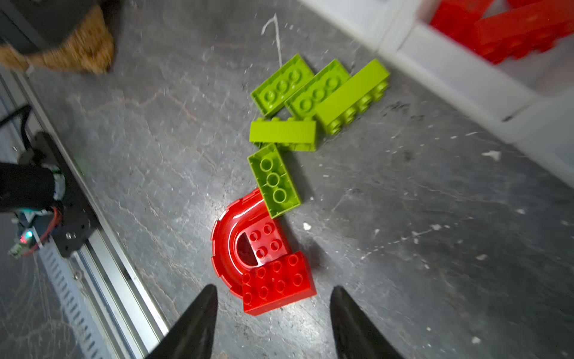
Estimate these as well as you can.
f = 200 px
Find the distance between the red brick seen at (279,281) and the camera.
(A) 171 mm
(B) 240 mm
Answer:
(A) 171 mm
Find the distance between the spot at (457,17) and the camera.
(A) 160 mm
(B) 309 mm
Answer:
(A) 160 mm
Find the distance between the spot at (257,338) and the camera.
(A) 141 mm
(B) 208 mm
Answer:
(B) 208 mm
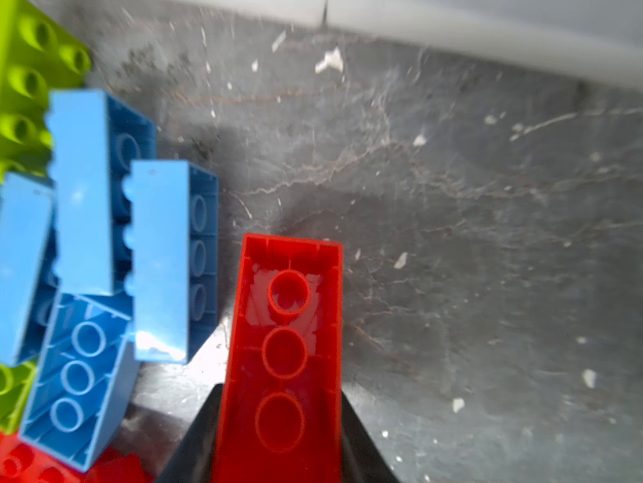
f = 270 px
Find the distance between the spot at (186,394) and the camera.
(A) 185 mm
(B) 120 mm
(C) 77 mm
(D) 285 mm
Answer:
(B) 120 mm
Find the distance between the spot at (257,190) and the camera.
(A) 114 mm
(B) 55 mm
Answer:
(A) 114 mm
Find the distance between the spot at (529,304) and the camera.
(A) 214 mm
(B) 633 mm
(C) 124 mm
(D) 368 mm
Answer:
(C) 124 mm
